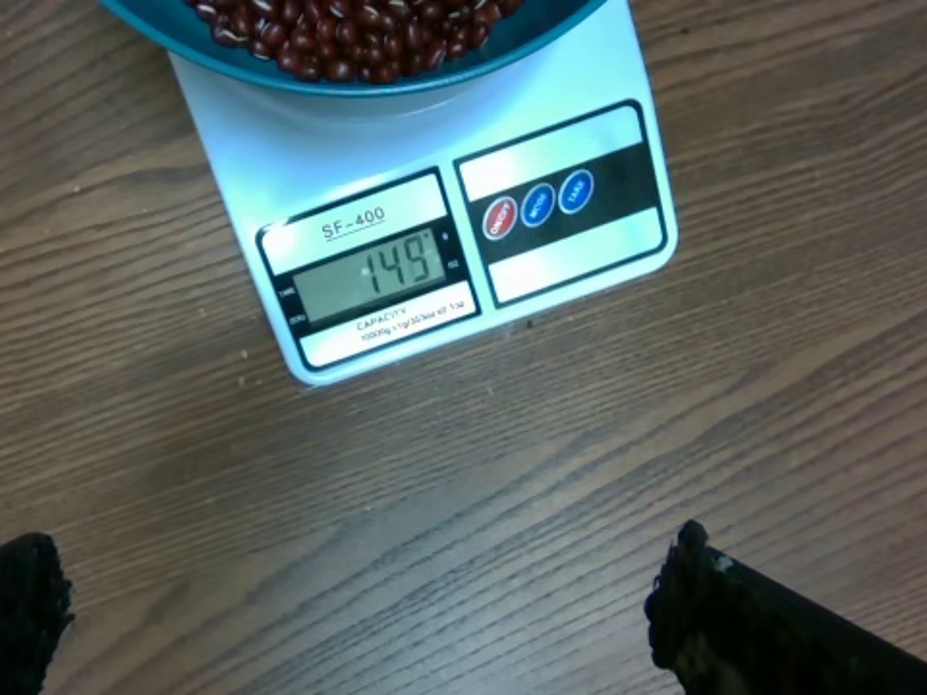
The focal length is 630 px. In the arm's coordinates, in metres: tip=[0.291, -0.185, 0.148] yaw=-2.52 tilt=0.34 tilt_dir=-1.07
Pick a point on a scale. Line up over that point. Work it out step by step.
Scale: pixel (454, 205)
Spot straight below the gripper: (353, 386)
Offset right in the image ≈ 0.035 m
Offset up in the image ≈ 0.069 m
Image right, in the arm's axes = (cos(yaw), sin(yaw)) = (cos(-2.52), sin(-2.52)) = (-0.813, -0.582)
Image up, in the arm's axes = (-sin(yaw), cos(yaw)) = (0.582, -0.813)
Move = offset right × image right + offset up × image up = 0.035 × (-0.813, -0.582) + 0.069 × (0.582, -0.813) = (0.012, -0.076) m
Goal = tip + move = (0.291, -0.185) + (0.012, -0.076) = (0.303, -0.261) m
Length of the move = √(0.012² + (-0.076)²) = 0.077 m
Lined up before moving (within 0.02 m)? 0.077 ≥ 0.02, so no
